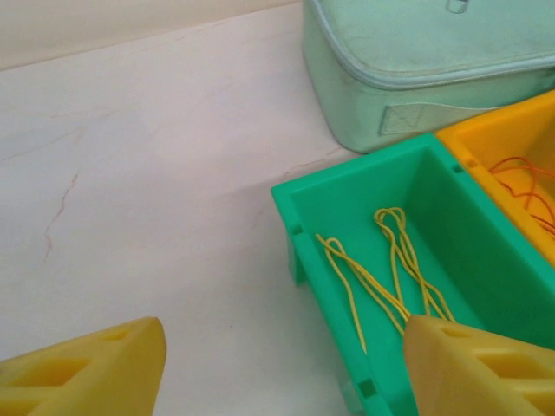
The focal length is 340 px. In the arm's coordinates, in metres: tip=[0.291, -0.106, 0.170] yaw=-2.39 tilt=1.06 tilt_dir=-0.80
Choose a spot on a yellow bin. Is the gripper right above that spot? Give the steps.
Yellow bin: pixel (504, 146)
Going straight down, the gripper lands at: (293, 397)
Offset right in the picture ~ 0.171 m
Offset up in the picture ~ 0.167 m
Picture right, in the arm's axes = (cos(yaw), sin(yaw)) = (cos(-2.39), sin(-2.39)) = (-0.731, -0.683)
Picture up, in the arm's axes = (-sin(yaw), cos(yaw)) = (0.683, -0.731)
Move = offset right * picture right + offset up * picture up = 0.171 * (-0.731, -0.683) + 0.167 * (0.683, -0.731) = (-0.011, -0.239) m
New position = tip + move = (0.291, -0.106) + (-0.011, -0.239) = (0.280, -0.345) m
Distance to move = sqrt((-0.011)**2 + (-0.239)**2) = 0.239 m
Lined up (within 0.02 m)? 0.239 >= 0.02, so no
